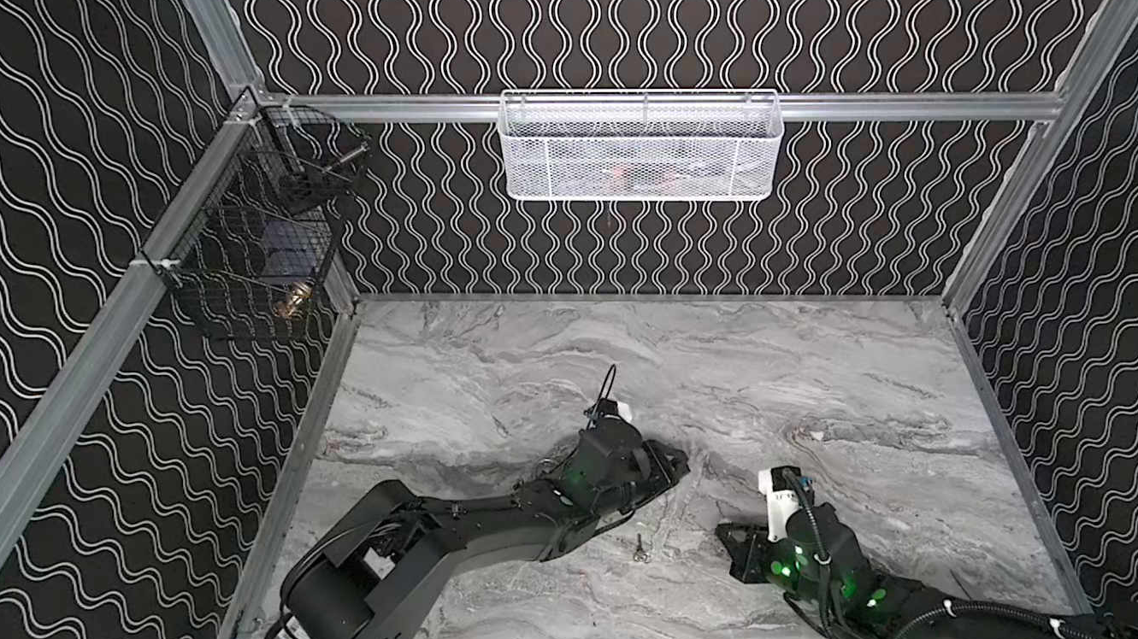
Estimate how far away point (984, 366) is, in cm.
118.6
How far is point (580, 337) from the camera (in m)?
1.173
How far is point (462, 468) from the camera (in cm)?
99.8
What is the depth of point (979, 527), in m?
0.941
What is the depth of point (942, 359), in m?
1.142
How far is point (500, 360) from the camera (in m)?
1.140
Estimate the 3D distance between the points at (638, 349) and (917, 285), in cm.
57.2
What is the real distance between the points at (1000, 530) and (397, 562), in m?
0.850
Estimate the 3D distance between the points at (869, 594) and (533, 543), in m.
0.359
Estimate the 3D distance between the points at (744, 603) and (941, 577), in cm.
28.0
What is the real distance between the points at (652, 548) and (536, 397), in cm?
32.9
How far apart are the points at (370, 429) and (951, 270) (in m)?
1.097
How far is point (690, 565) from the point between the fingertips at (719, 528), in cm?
8.1
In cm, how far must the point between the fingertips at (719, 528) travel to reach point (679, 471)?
10.1
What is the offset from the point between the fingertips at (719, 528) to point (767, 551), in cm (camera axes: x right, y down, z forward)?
4.2, 0.3, -9.9
